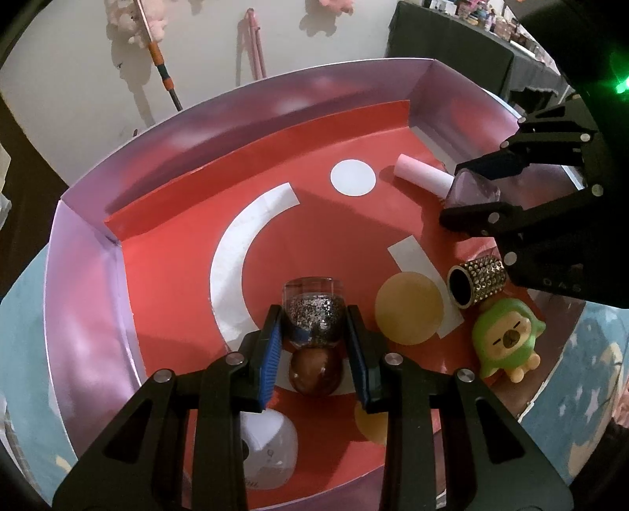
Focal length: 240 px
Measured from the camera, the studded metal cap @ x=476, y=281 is 10.7 cm away.
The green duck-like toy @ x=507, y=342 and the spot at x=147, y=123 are 121.3 cm apart.
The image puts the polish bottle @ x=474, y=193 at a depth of 12.8 cm.
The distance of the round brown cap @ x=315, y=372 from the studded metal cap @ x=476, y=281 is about 9.3 cm.
